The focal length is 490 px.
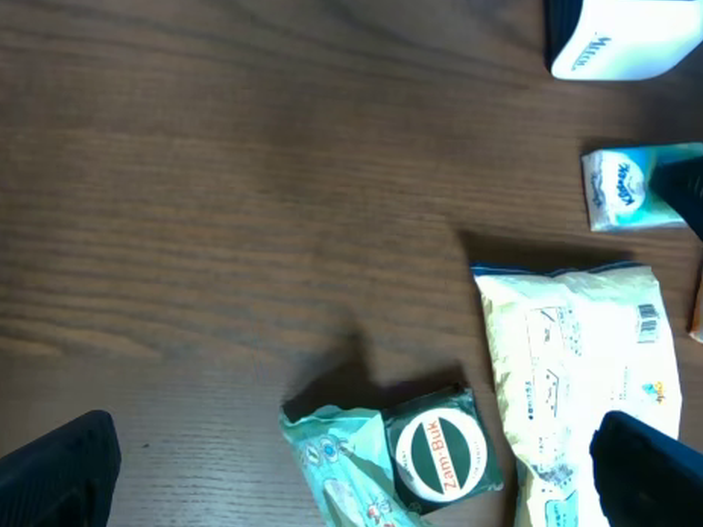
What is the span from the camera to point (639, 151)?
0.32 m

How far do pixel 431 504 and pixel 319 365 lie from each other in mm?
108

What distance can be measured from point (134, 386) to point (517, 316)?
9.16 inches

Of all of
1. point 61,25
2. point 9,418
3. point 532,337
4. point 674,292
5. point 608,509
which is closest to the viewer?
point 608,509

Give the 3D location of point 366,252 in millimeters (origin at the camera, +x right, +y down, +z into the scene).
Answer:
(10, -7, 325)

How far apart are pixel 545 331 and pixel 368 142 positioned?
164 millimetres

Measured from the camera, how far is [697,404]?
0.34 m

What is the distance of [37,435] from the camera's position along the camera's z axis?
29.5 centimetres

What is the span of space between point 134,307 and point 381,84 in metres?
0.22

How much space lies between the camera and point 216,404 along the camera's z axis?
30.7cm

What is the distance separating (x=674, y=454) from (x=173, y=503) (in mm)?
301

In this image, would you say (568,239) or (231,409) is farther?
(568,239)

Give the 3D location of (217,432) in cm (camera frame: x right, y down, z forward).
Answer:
(-8.3, 10.5, 30.6)

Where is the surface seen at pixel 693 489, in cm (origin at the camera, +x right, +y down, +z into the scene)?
(4.5, 3.0, 6.5)

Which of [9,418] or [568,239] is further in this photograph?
[568,239]

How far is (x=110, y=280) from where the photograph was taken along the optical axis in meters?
0.31

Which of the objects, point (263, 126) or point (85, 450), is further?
point (263, 126)

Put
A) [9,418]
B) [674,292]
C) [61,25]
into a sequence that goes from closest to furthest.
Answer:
[9,418], [61,25], [674,292]

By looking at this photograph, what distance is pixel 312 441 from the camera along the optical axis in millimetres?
270

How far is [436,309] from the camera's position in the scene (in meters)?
0.33

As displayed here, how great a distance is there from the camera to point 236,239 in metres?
0.32

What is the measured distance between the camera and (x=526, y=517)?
0.28 meters

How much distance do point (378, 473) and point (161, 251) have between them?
0.19 m
